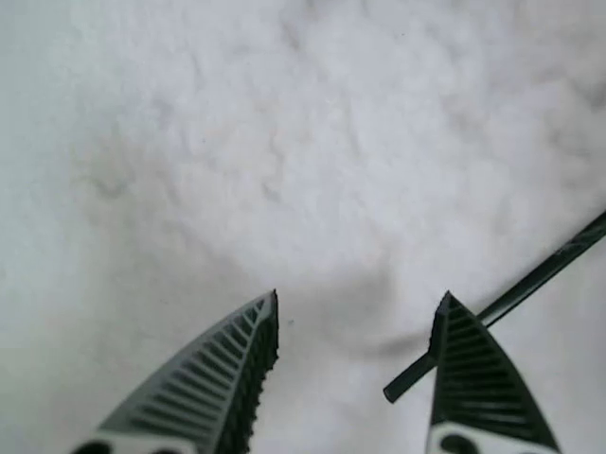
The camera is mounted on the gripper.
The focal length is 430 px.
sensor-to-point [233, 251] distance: 14.7 centimeters
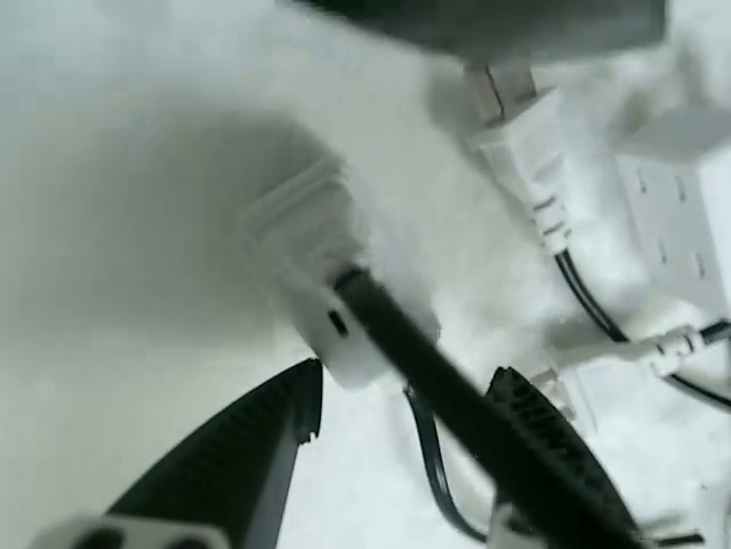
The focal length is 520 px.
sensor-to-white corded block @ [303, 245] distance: 11.3 centimeters
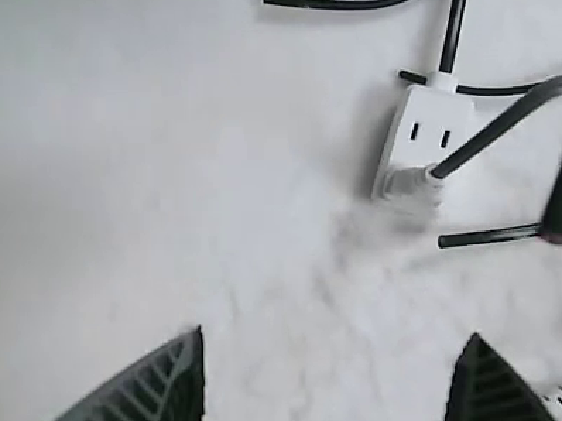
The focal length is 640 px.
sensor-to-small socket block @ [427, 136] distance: 24.5 centimeters
